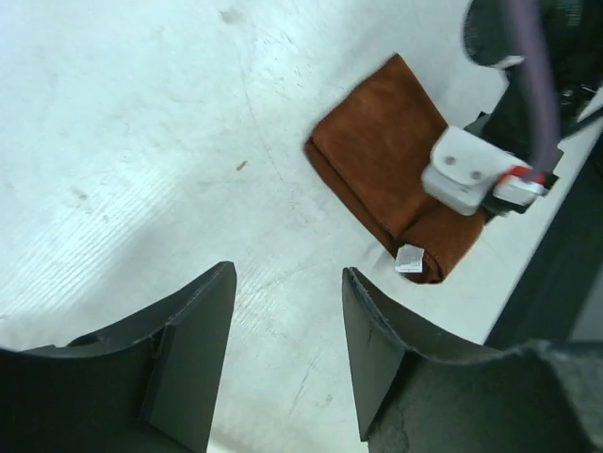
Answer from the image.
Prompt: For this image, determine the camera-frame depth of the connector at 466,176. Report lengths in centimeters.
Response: 24.4 cm

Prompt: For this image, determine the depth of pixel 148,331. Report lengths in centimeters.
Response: 8.0 cm

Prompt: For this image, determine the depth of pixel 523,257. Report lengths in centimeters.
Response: 47.5 cm

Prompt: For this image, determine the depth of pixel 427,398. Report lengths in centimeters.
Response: 5.1 cm

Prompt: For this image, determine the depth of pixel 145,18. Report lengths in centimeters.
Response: 28.8 cm

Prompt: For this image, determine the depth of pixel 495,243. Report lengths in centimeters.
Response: 45.2 cm

